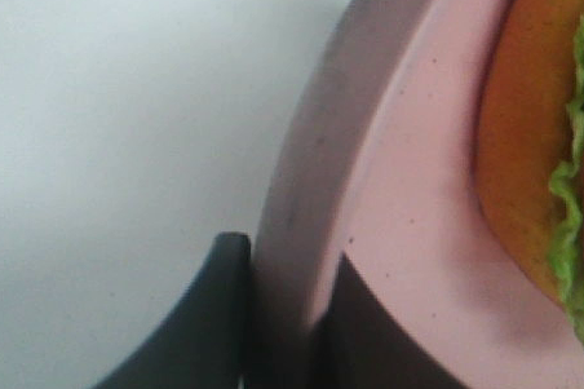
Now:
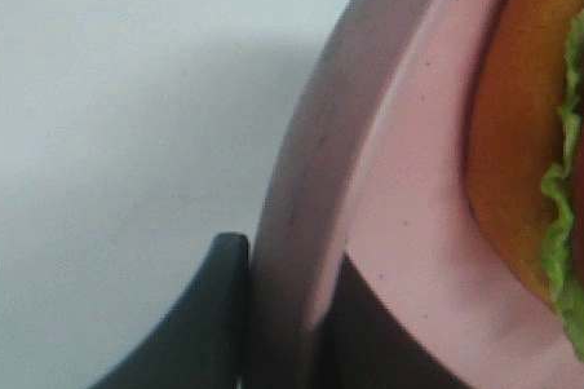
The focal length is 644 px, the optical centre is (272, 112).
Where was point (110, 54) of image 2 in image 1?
[30, 252]
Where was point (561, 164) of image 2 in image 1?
moved
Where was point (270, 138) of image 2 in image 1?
hidden
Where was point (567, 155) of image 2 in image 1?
moved
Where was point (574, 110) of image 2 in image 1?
moved
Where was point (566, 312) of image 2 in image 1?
moved
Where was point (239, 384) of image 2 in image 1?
on the gripper
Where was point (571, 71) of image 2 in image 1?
moved
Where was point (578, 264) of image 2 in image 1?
moved
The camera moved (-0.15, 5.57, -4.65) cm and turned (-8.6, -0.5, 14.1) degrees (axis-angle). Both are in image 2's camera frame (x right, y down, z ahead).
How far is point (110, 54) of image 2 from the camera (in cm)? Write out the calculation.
Same point in image 1: (30, 252)
Lens distortion: small
Without the rotation = (30, 252) rotated by (8.6, 0.5, -14.1) degrees = (71, 206)
Shift in y = 206 - 54 = 152 px
Pixels from centre = 206 - 112 = 94 px
Depth = (focal length · move down - pixels from centre · move ahead) / shift = (644 · 5.57 - 94 · (-4.65)) / 152 = (3587.08 - (-437.1)) / 152 = 4024.18 / 152 = 26.5 cm
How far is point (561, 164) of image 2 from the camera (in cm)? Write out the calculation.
Same point in image 1: it moved, so can't triangulate
Estimated depth ≈ 13.5 cm
